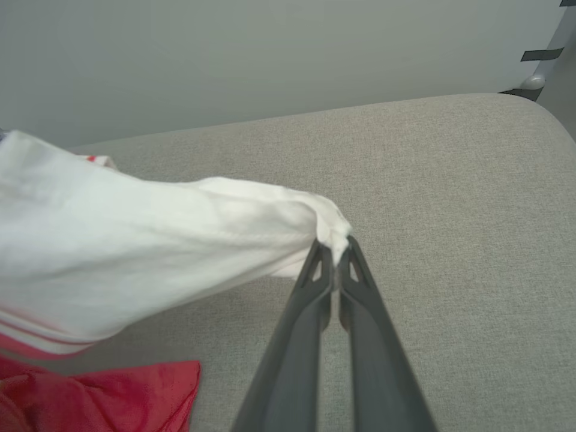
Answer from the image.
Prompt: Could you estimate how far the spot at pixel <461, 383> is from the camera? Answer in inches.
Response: Relative to the camera, the spot at pixel <461, 383> sits at a depth of 8.2 inches.

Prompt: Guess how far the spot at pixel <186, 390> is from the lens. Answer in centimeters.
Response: The camera sees the spot at pixel <186, 390> at a depth of 24.3 centimeters.

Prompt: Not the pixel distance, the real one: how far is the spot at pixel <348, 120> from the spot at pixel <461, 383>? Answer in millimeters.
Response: In the real scene, the spot at pixel <348, 120> and the spot at pixel <461, 383> are separated by 306 millimeters, point to point.

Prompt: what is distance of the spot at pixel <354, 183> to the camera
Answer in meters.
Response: The estimated depth of the spot at pixel <354, 183> from the camera is 0.310 meters.

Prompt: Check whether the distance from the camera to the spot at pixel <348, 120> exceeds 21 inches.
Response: No

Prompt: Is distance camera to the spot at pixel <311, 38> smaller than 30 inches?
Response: Yes

